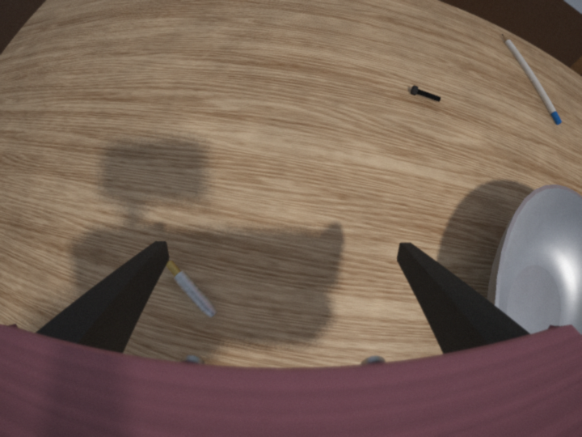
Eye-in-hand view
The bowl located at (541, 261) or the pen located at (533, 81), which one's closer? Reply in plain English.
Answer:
Pretty sure it's the bowl.
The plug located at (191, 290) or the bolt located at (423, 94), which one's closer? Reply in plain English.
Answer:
Pretty sure it's the plug.
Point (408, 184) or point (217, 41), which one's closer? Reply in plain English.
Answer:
Pretty sure it's point (408, 184).
